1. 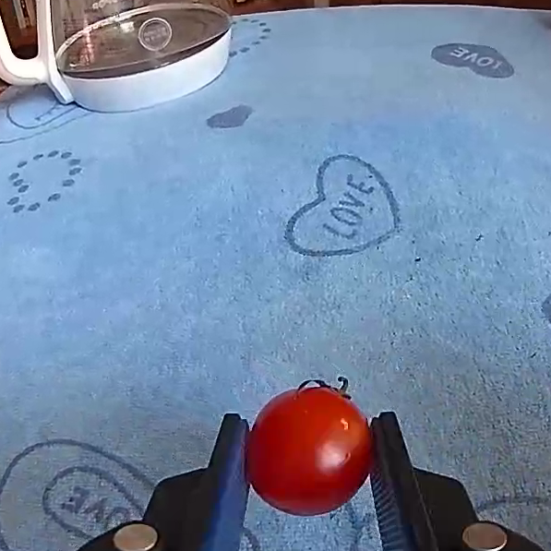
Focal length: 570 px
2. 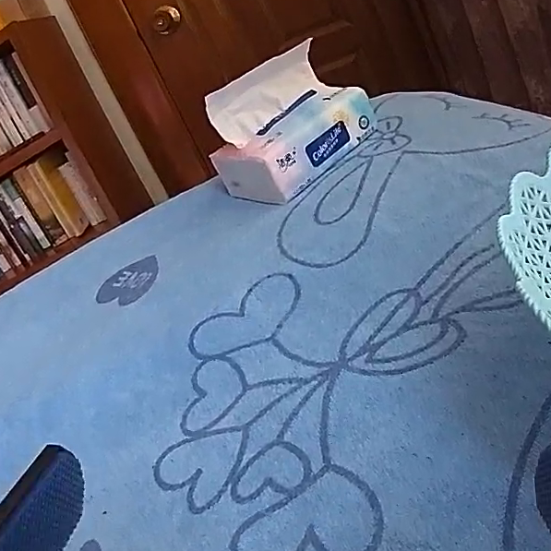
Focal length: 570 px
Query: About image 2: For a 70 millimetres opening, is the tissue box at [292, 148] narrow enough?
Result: No
